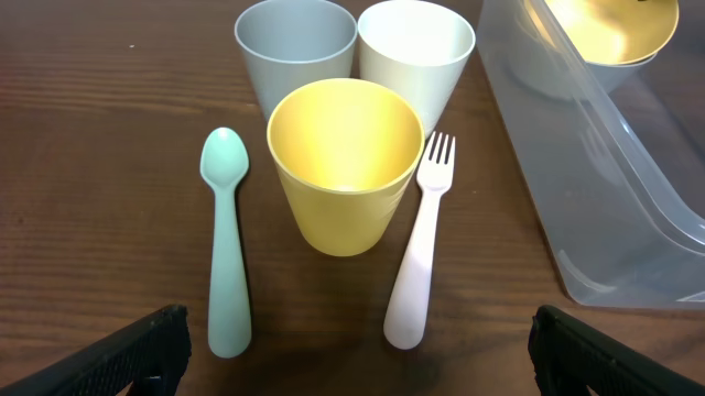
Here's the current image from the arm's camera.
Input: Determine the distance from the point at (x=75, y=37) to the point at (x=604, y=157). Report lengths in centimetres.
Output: About 44.5 centimetres.
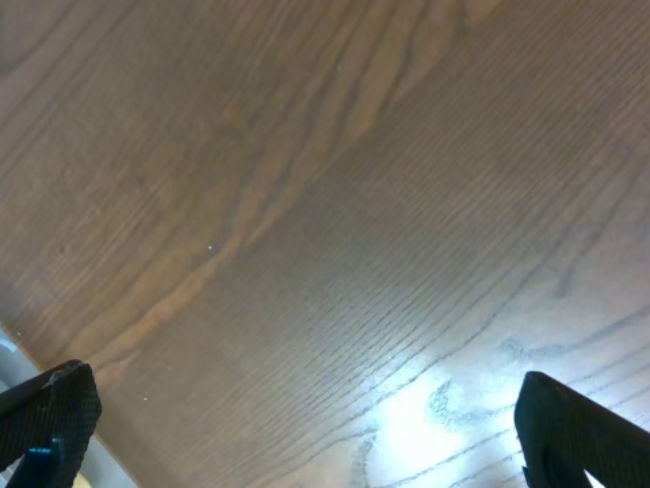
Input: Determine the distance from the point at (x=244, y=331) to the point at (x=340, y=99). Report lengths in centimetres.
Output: About 19.7 centimetres.
